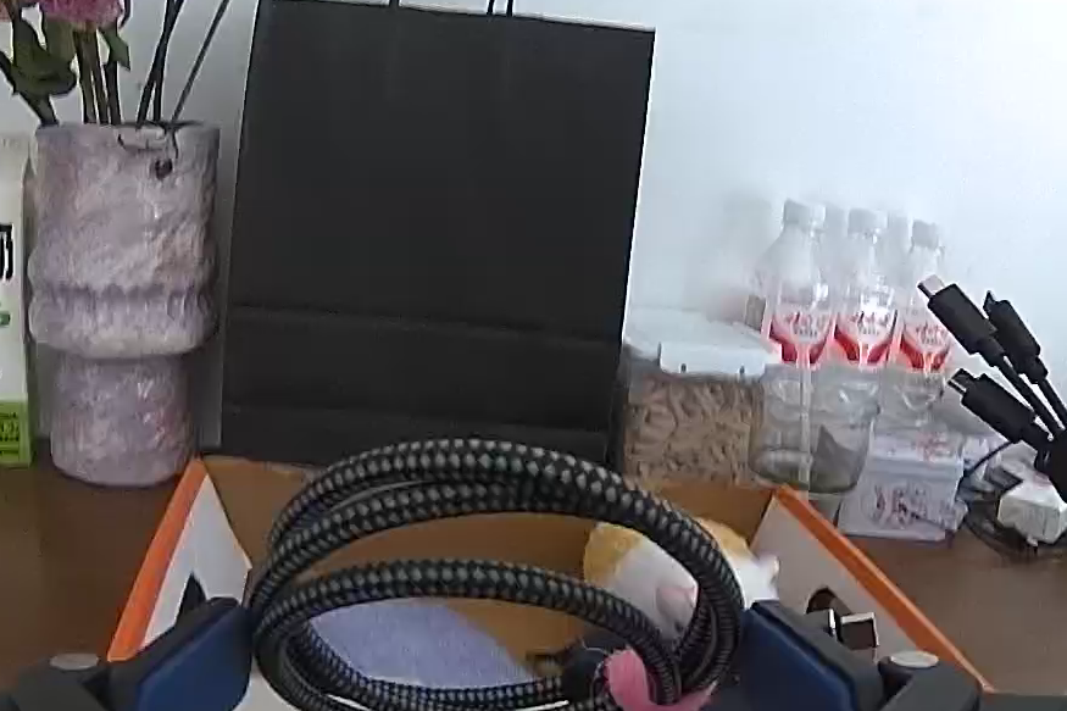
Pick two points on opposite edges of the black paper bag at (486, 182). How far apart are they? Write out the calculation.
Physical span ≈ 24.7 cm
Opposite edges: (241, 157), (634, 197)
Apparent span = sqrt((634 - 241)^2 + (197 - 157)^2) = 395 px
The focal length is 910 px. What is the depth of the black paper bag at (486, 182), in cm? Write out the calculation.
Depth = focal length * physical span / apparent span = 910 * 24.7 / 395 = 56.9 cm
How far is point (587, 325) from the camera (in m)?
0.581
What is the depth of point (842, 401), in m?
0.639
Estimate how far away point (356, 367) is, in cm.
58.0
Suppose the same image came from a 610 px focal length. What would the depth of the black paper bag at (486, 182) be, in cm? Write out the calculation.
Depth = focal length * physical span / apparent span = 610 * 24.7 / 395 = 38.1 cm
